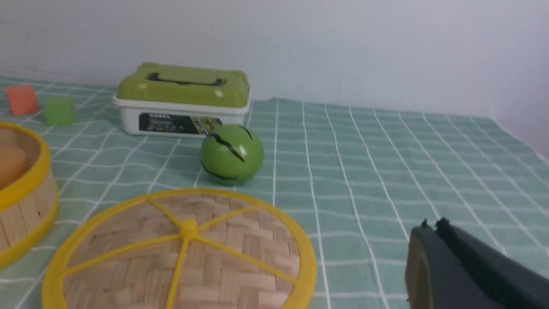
the basket at pixel (25, 201) z-depth: 349 millimeters.
the spot at (500, 215) z-depth: 459 millimeters.
the lid at pixel (180, 253) z-depth: 322 millimeters.
the spot at (210, 267) z-depth: 315 millimeters.
the spot at (506, 33) z-depth: 695 millimeters.
the spot at (91, 271) z-depth: 311 millimeters.
